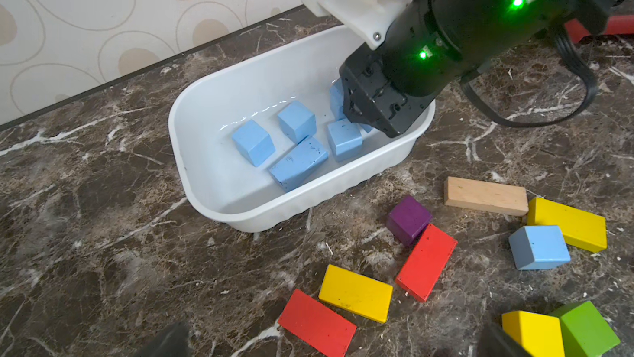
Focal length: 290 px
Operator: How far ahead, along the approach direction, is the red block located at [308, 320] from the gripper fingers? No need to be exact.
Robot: Approx. 10 centimetres.
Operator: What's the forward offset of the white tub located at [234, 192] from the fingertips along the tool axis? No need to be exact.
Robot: Approx. 21 centimetres.
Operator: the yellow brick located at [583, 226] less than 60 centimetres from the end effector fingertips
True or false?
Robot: True.
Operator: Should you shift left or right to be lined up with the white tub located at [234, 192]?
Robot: Left.
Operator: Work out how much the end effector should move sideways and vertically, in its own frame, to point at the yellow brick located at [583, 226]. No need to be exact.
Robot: 23 centimetres right and 7 centimetres down.
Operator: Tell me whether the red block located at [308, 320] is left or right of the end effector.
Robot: Left.
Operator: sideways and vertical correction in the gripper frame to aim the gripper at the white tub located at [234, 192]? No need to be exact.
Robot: 11 centimetres left and 7 centimetres down.
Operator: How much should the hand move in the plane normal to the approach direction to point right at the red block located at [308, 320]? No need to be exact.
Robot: 2 centimetres left and 12 centimetres down.
